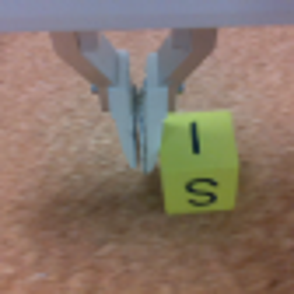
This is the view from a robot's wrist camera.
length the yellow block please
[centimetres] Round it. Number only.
5
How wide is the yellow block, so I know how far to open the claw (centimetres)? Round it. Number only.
3
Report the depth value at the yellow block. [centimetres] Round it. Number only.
16
